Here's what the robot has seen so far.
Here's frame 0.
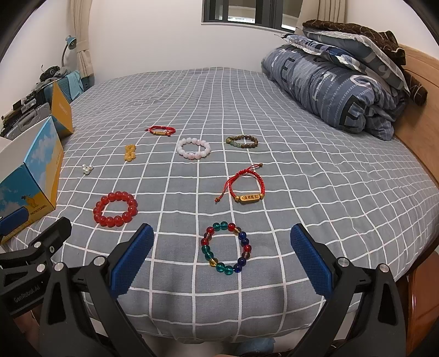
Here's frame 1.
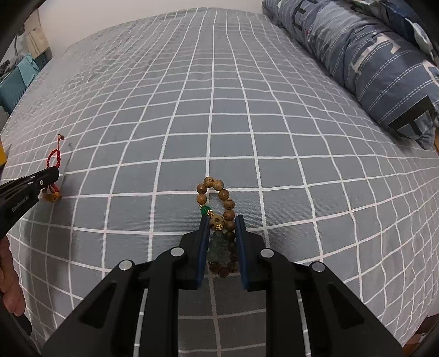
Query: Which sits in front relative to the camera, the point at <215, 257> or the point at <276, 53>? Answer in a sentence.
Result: Looking at the point at <215, 257> and the point at <276, 53>, the camera sits closer to the point at <215, 257>.
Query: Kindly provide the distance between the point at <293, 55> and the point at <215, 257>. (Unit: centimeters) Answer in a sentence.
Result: In the real scene, the point at <293, 55> and the point at <215, 257> are separated by 55.8 cm, point to point.
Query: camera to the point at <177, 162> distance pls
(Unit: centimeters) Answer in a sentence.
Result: The camera sees the point at <177, 162> at a depth of 16.7 cm.
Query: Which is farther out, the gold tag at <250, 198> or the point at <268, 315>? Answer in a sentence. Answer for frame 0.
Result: Out of the gold tag at <250, 198> and the point at <268, 315>, the one further from the camera is the gold tag at <250, 198>.
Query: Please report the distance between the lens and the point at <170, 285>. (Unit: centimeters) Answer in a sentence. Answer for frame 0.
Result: The point at <170, 285> sits 14.6 cm from the camera.
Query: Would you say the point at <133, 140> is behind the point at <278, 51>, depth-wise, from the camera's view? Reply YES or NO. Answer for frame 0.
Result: NO
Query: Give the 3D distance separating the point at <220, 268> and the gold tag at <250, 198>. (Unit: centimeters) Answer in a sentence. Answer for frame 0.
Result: From the point at <220, 268> to the gold tag at <250, 198> it is 10.9 cm.
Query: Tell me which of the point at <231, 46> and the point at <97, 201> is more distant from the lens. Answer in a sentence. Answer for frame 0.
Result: Of the two, the point at <231, 46> and the point at <97, 201>, the farther is the point at <231, 46>.
